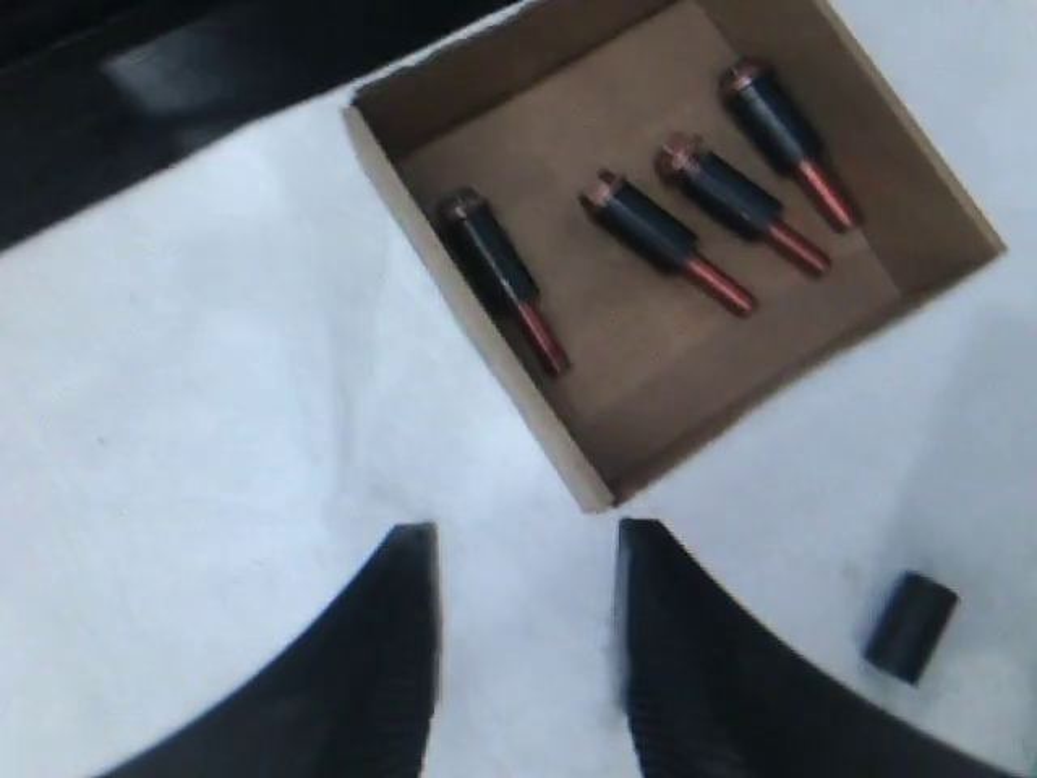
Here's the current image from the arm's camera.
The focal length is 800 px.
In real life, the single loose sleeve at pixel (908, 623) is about 0.03 metres long.
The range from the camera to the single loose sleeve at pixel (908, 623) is 0.27 metres.
